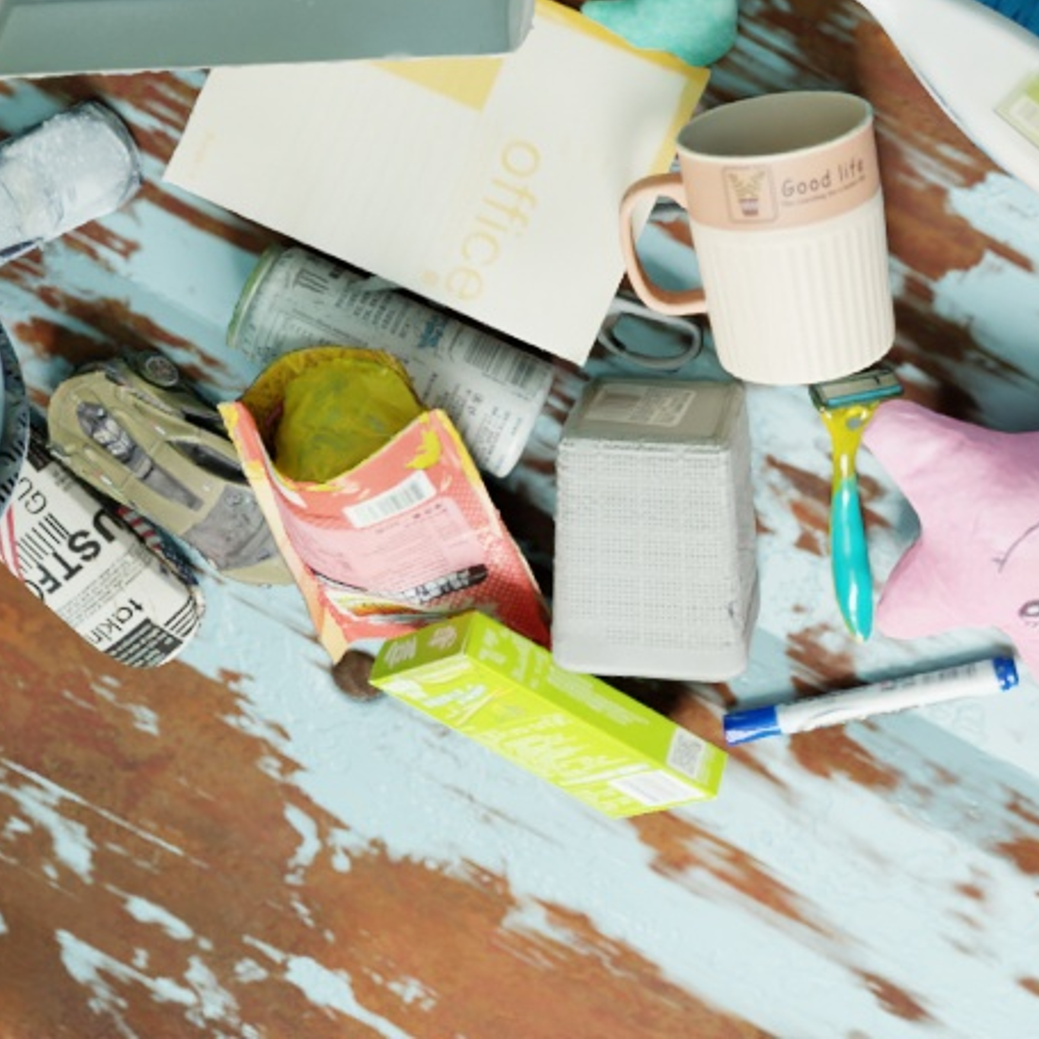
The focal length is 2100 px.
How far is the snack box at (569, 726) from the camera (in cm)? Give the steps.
Edges: (405, 636), (700, 801)
True span ≈ 16.2 cm
Apparent span = √((700 − 405)² + (801 − 636)²) = 338 px
Depth = focal length × true span ÷ apparent span = 2100 × 16.2 ÷ 338 = 100.7 cm
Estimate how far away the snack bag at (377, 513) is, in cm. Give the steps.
Edges: (221, 406), (546, 645)
True span ≈ 18.8 cm
Apparent span = √((546 − 221)² + (645 − 406)²) = 403 px
Depth = focal length × true span ÷ apparent span = 2100 × 18.8 ÷ 403 = 98.0 cm
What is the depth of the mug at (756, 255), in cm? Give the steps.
Edges: (756, 96), (756, 385)
True span ≈ 12.5 cm
Apparent span = 385 − 96 = 289 px
Depth = focal length × true span ÷ apparent span = 2100 × 12.5 ÷ 289 = 90.8 cm
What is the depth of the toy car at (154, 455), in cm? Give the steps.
Edges: (76, 372), (288, 583)
True span ≈ 14.8 cm
Apparent span = √((288 − 76)² + (583 − 372)²) = 299 px
Depth = focal length × true span ÷ apparent span = 2100 × 14.8 ÷ 299 = 103.9 cm
